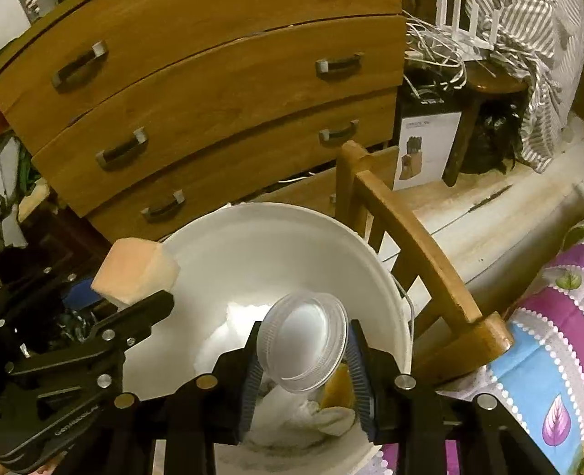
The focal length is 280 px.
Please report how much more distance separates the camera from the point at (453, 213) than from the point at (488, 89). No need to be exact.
Around 26cm deeper.
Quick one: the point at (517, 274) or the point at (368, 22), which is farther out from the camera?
The point at (517, 274), it's more distant.
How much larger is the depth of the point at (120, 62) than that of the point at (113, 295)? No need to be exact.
By about 18cm.
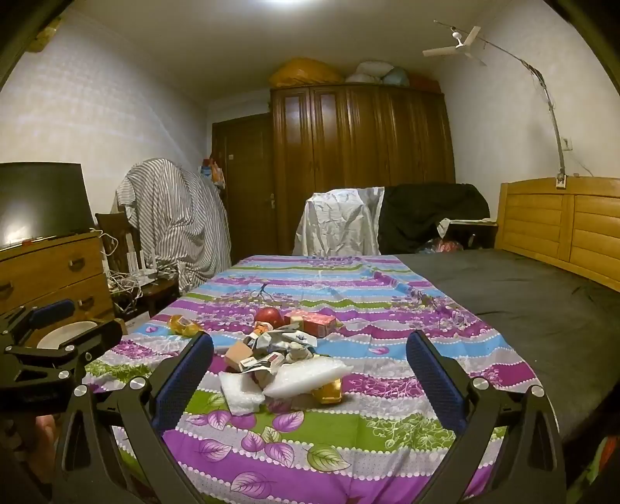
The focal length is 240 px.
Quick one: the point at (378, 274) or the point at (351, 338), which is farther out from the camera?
The point at (378, 274), it's more distant.
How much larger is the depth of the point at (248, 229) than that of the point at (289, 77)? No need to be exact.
By about 95cm.
